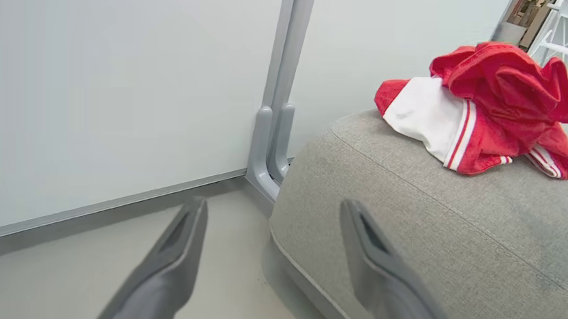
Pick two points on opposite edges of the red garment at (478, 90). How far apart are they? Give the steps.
True size ≈ 15.3 cm
Endpoints: (475, 173), (481, 43)
Size in pixels = √((481 − 475)² + (173 − 43)²) = 130 px
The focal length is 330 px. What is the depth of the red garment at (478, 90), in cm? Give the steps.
Depth = focal length × true size / size in pixels = 330 × 15.3 / 130 = 38.8 cm
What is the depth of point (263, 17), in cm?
57.9
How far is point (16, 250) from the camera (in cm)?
53.5
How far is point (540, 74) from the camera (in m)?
0.35
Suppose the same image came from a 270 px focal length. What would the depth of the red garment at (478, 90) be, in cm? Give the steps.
Depth = focal length × true size / size in pixels = 270 × 15.3 / 130 = 31.8 cm
